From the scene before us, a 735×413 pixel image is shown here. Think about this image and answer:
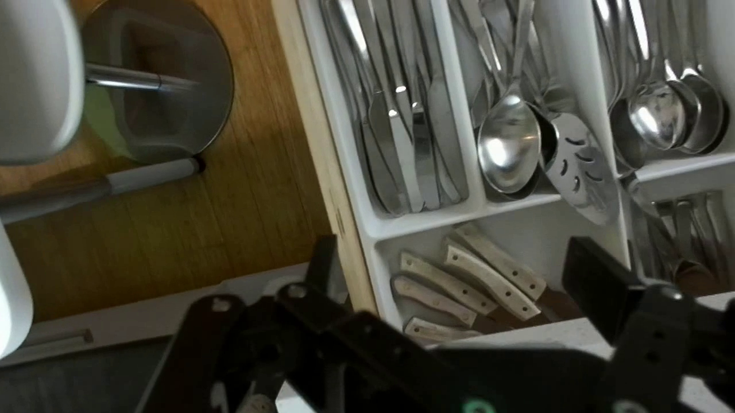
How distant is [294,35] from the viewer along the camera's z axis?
370 mm

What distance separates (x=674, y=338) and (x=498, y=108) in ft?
1.104

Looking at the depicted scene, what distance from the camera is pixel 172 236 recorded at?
130.4 cm

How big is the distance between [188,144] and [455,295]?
100.9 cm

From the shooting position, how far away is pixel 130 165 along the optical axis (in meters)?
1.237

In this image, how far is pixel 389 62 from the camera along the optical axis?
0.405m

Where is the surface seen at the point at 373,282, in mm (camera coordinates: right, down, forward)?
(5, 74, 415)

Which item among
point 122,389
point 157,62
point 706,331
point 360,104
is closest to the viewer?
point 706,331

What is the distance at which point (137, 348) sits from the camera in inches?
31.21

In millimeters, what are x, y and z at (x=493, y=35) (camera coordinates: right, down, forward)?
(116, -161, 392)

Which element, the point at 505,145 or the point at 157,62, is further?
the point at 157,62

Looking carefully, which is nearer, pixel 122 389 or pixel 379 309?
pixel 379 309

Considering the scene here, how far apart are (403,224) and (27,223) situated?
57.43 inches

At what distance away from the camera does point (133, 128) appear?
1.208 meters

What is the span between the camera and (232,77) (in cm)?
116.0

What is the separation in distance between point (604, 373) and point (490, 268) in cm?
36.2

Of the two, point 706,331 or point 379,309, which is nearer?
point 706,331

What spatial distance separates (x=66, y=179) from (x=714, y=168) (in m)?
1.506

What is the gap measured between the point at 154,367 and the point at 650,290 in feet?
2.857

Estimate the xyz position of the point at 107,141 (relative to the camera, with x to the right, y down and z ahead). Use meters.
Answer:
(-0.759, -0.191, 1.226)

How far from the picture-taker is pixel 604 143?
38.3cm

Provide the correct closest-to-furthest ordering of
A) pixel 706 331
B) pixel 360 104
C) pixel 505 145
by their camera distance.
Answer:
pixel 706 331 < pixel 505 145 < pixel 360 104

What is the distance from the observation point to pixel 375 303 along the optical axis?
0.418 metres
